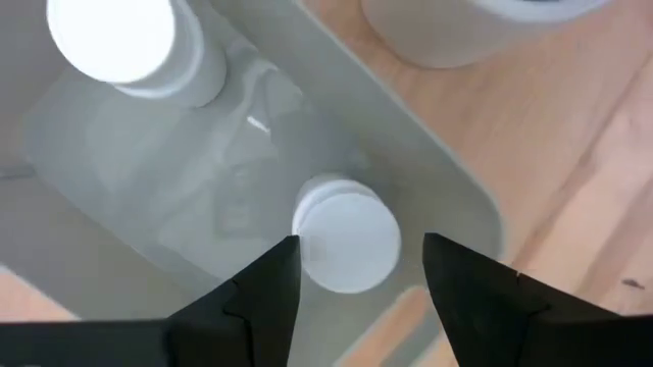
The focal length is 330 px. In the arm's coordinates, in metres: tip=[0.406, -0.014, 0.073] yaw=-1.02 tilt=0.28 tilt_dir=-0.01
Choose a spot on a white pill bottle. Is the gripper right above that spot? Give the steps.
White pill bottle: at (347, 237)
Going straight down, the gripper lands at: (358, 242)
Offset right in the image ≈ -0.004 m
Offset up in the image ≈ 0.003 m
Image right, in the arm's axes = (cos(yaw), sin(yaw)) = (cos(-1.02), sin(-1.02)) = (0.523, -0.852)
Image up, in the arm's axes = (-sin(yaw), cos(yaw)) = (0.852, 0.523)
Move = offset right · image right + offset up · image up = -0.004 · (0.523, -0.852) + 0.003 · (0.852, 0.523) = (0.000, 0.005) m
Target = tip + move = (0.406, -0.014) + (0.000, 0.005) = (0.406, -0.009) m
Distance to move = √(0.000² + 0.005²) = 0.005 m
Lined up (within 0.02 m)? 0.005 < 0.02, so yes
